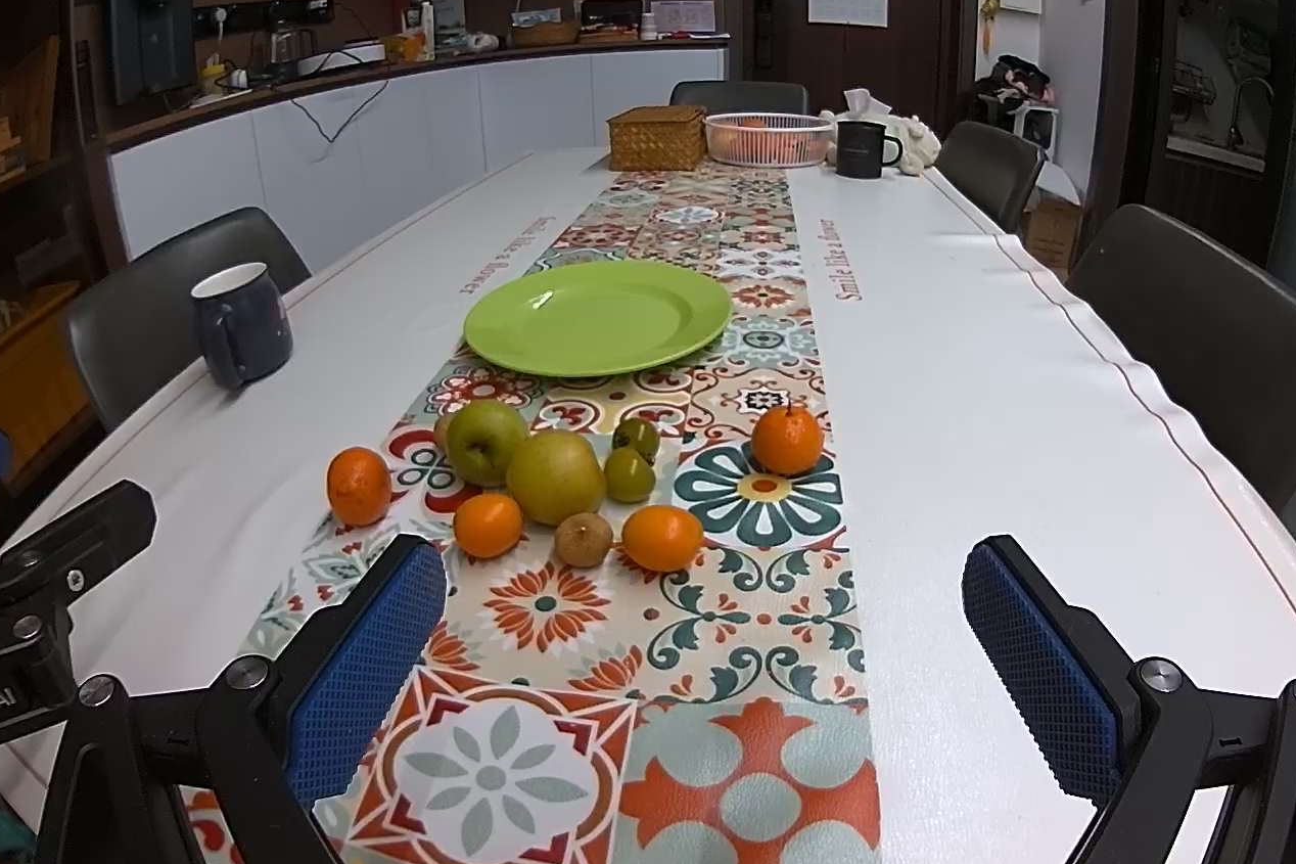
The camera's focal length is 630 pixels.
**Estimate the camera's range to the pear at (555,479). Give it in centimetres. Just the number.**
29.0

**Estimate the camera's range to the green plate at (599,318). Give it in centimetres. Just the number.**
52.8

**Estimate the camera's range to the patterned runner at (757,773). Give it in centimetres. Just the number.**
19.1

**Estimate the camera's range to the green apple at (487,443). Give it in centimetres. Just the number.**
31.9

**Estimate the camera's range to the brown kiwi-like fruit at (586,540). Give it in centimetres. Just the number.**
27.5

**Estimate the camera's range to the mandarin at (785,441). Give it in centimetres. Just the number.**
33.5

